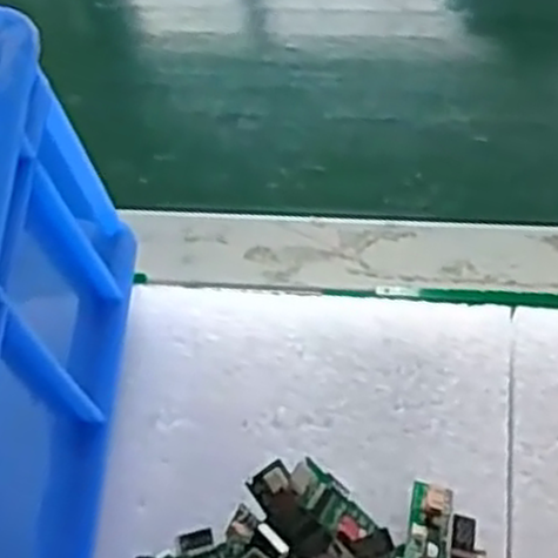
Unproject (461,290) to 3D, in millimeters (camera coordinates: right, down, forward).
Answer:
(81, 5, 397)

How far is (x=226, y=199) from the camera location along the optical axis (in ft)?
1.462

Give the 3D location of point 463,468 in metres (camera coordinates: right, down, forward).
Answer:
(0.066, 0.067, 0.324)

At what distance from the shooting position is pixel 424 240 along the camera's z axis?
0.411 meters

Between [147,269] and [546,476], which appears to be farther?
[147,269]

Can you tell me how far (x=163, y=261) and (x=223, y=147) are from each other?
0.246 ft

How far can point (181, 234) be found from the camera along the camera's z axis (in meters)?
0.436

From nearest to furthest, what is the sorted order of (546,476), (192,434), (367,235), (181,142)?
(546,476) → (192,434) → (367,235) → (181,142)

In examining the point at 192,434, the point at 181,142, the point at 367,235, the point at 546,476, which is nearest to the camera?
the point at 546,476

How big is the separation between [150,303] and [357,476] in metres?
0.111

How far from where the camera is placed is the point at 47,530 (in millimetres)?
329

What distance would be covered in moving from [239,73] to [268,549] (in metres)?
0.273

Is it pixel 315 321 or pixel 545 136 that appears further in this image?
pixel 545 136

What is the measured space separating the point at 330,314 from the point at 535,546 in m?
0.116

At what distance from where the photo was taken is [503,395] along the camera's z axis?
334 mm

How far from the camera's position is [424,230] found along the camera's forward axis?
0.413 meters

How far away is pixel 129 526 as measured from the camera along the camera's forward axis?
332 mm

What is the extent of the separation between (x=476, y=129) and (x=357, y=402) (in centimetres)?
17.3

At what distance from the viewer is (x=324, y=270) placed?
410mm

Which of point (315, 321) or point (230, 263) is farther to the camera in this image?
point (230, 263)

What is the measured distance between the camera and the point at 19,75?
0.923 feet

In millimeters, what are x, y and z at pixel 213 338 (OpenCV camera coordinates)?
(-25, 23, 366)

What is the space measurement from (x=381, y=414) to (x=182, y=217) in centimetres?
15.3
